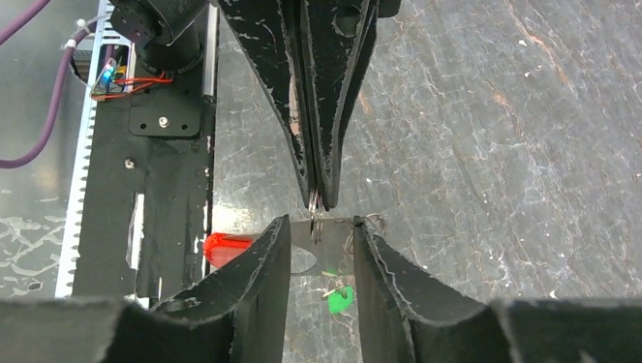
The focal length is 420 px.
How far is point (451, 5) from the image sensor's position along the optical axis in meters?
0.53

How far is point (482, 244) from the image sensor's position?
0.44 m

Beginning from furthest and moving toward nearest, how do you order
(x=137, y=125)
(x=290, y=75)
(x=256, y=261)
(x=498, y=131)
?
1. (x=498, y=131)
2. (x=137, y=125)
3. (x=290, y=75)
4. (x=256, y=261)

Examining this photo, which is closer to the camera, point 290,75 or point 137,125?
point 290,75

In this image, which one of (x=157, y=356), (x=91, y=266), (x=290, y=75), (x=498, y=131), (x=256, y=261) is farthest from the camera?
(x=498, y=131)

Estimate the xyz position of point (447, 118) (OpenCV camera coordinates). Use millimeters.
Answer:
(147, -73, 481)

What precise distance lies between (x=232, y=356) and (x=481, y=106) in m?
0.49

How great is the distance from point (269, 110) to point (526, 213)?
0.30m

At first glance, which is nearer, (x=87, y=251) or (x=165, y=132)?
(x=87, y=251)

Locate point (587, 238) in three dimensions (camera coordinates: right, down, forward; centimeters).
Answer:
(29.6, 6.3, 45.8)

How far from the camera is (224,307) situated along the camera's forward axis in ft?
0.24

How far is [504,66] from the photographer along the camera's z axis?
1.692 feet

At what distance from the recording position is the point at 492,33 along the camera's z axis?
52.8 cm

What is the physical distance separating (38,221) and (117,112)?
0.12 meters

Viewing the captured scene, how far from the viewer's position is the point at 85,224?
389 mm

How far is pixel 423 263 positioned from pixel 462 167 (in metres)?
0.12

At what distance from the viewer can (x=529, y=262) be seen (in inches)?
17.33

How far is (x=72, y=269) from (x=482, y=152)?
1.422ft

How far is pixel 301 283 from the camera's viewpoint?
40.2cm

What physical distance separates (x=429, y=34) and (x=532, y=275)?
12.00 inches

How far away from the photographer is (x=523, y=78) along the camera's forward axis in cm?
51.3

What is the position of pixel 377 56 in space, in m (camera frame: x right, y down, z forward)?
(0.067, -0.148, 0.493)

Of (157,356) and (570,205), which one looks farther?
(570,205)
